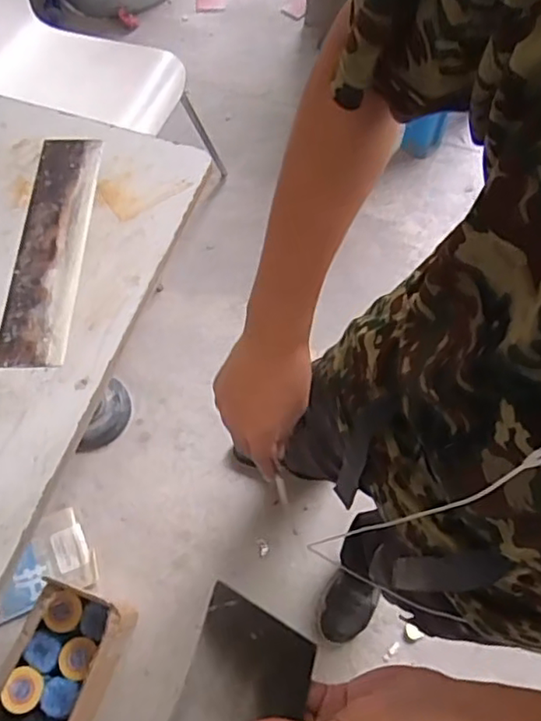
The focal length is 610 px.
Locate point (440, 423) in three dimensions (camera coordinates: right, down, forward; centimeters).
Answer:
(12.5, 4.7, 45.1)

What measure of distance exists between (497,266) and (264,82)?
1791mm

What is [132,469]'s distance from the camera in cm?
138.1

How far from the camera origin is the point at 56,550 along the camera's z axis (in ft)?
4.234

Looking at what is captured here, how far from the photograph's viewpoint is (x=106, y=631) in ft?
3.370

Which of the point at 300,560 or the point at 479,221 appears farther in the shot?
the point at 300,560

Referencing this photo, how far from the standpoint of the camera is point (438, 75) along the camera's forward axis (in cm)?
36.4

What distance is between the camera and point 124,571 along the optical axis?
4.223 ft

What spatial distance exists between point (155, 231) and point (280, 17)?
159.7 cm

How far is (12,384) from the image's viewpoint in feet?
2.366

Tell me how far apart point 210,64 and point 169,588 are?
1.551 m

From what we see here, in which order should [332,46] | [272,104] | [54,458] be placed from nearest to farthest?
1. [332,46]
2. [54,458]
3. [272,104]

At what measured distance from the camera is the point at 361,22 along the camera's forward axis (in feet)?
1.162

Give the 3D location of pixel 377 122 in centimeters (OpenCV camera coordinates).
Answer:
(7.9, -17.8, 45.6)

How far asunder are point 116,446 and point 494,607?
1.016 m

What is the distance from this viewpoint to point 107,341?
2.449ft

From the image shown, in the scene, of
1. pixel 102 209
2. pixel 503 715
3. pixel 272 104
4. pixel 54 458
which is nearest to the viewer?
pixel 503 715

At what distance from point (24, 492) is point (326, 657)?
82.4cm

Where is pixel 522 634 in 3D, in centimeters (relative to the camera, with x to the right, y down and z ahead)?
(22.1, 24.1, 54.4)

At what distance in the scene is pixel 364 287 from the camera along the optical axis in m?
1.646

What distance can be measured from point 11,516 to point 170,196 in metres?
0.461

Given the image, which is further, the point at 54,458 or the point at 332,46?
the point at 54,458

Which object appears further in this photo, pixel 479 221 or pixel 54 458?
pixel 54 458
